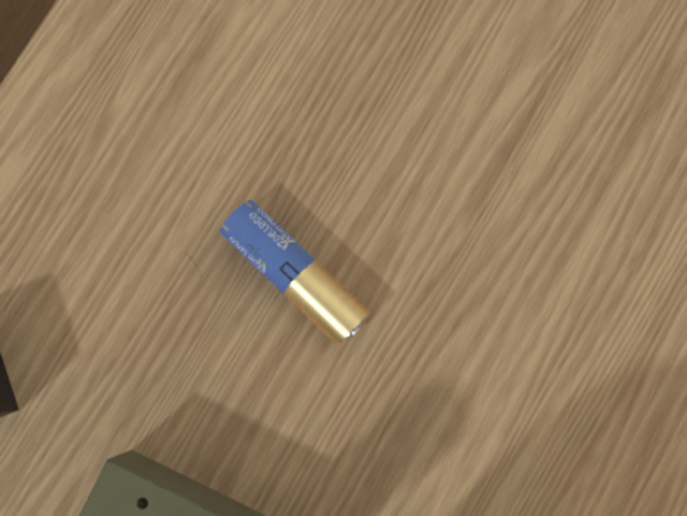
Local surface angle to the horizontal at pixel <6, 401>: 90 deg
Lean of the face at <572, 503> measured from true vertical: 90 deg
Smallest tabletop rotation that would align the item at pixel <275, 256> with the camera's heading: 46 deg
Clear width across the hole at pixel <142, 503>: 4 millimeters
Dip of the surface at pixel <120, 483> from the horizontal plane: 0 deg
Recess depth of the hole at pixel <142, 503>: 7 millimeters
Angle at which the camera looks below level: 82 deg
